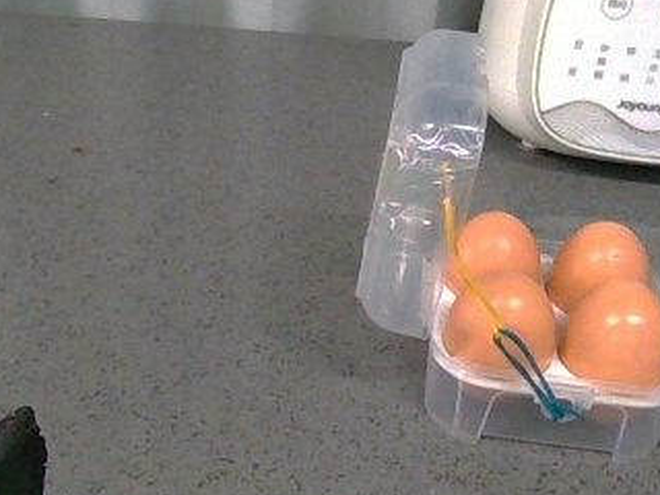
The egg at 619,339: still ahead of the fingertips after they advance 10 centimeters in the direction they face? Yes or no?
Yes
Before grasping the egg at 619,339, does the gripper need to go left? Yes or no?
No
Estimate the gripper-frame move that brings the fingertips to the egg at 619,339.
Right 10.9 centimeters, down 10.6 centimeters and forward 17.4 centimeters
